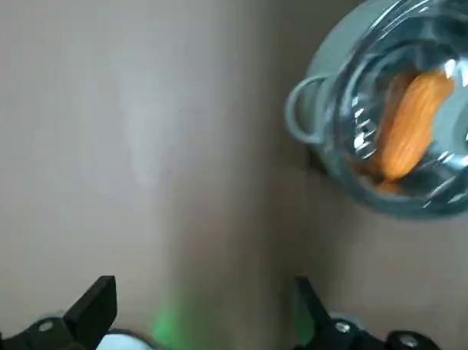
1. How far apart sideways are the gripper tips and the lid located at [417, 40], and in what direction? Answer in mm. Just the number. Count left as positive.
-232
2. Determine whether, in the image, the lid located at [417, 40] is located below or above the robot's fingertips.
Above.
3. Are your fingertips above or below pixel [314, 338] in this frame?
Above.
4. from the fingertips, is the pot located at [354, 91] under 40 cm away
Yes.
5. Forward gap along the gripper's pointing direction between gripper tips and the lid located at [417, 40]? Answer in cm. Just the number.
22.1
